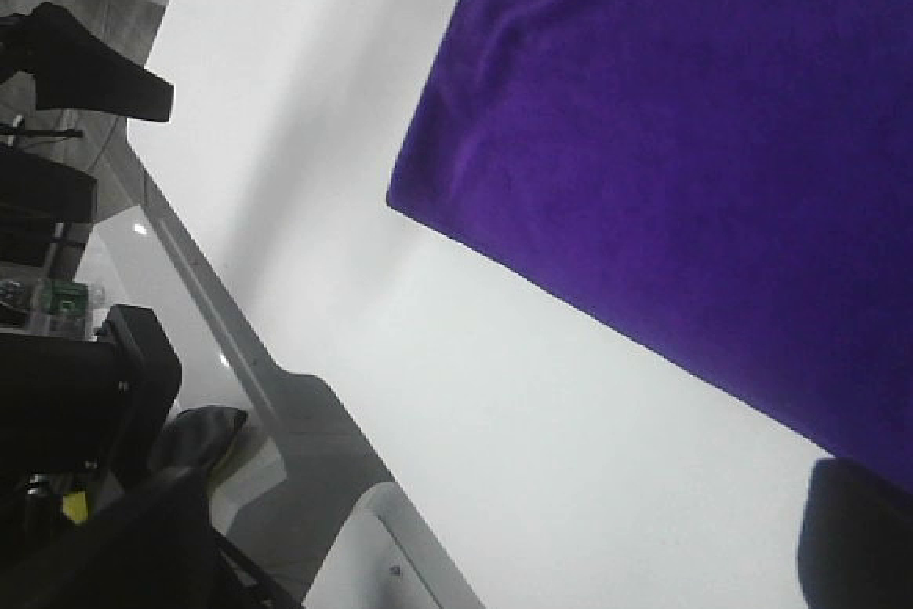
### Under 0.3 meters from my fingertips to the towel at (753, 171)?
Yes

